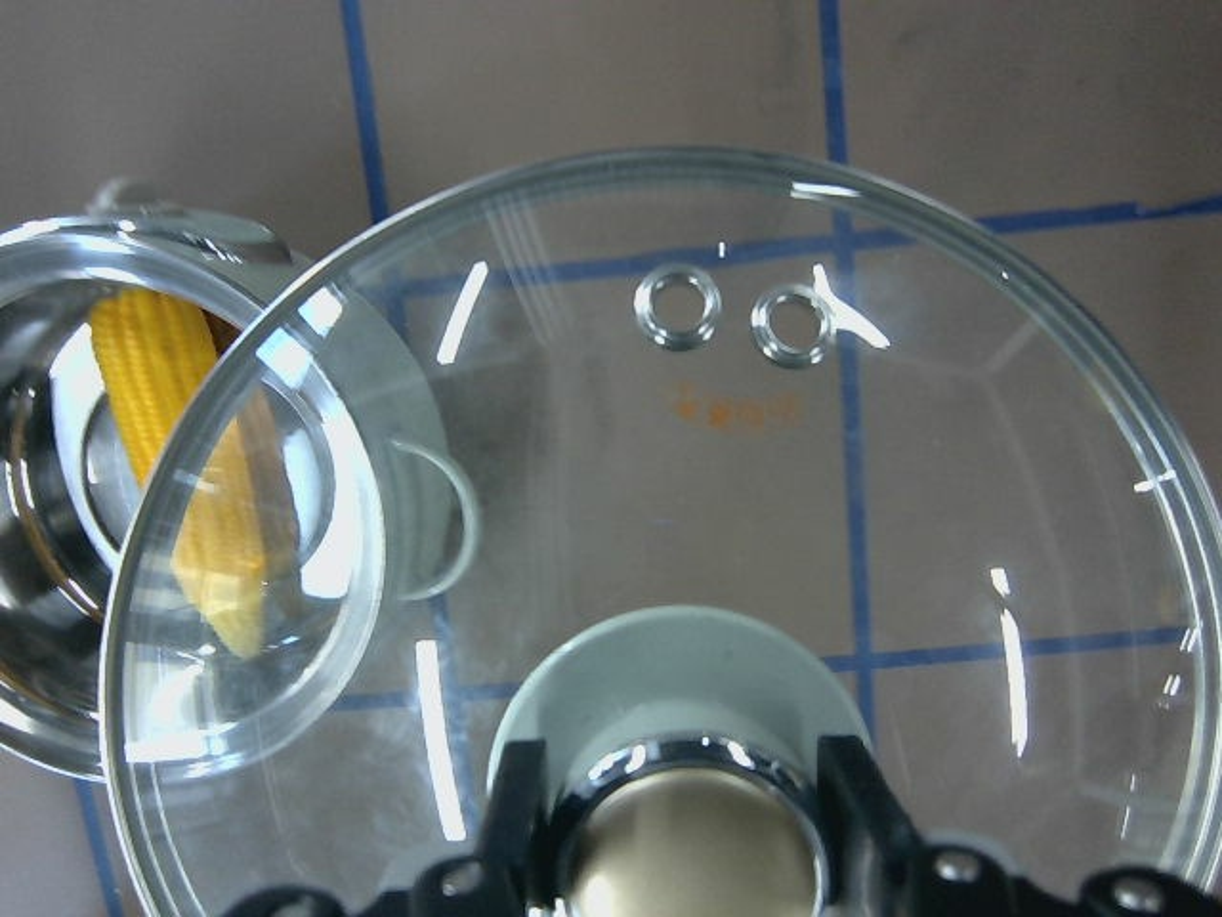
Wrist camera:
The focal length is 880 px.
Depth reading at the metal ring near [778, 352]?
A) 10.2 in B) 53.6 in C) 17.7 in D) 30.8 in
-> A)
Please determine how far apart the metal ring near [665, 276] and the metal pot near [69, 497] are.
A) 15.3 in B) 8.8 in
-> A)
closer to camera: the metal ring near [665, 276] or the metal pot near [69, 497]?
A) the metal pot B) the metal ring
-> B)
